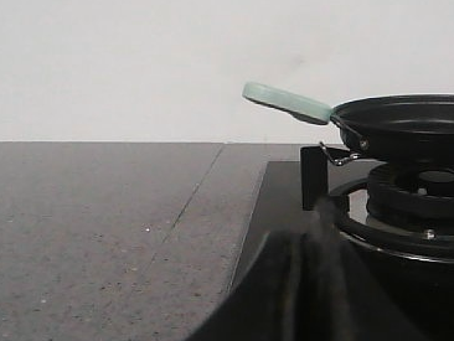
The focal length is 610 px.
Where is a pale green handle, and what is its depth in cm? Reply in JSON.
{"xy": [314, 113], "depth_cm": 40.7}
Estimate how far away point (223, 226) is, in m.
0.483
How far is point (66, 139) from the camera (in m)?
0.765
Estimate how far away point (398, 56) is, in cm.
73.3
